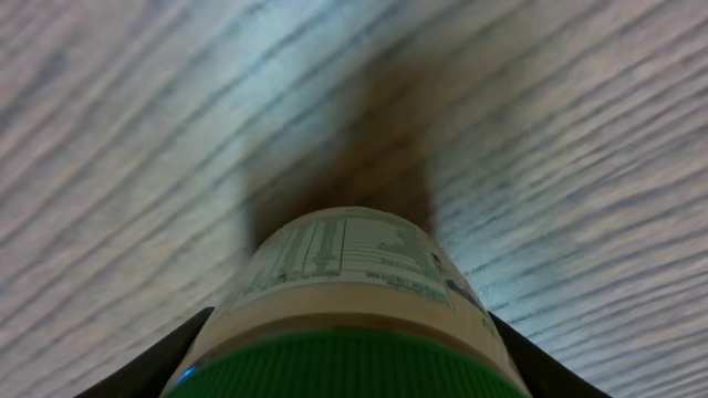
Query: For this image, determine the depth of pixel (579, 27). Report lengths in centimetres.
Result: 9.6
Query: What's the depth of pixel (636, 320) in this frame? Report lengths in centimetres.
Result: 12.5
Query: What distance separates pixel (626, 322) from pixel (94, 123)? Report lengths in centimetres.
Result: 19.0
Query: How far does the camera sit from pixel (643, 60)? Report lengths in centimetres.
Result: 9.8
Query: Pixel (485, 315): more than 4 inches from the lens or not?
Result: no
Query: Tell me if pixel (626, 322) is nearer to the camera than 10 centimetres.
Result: no
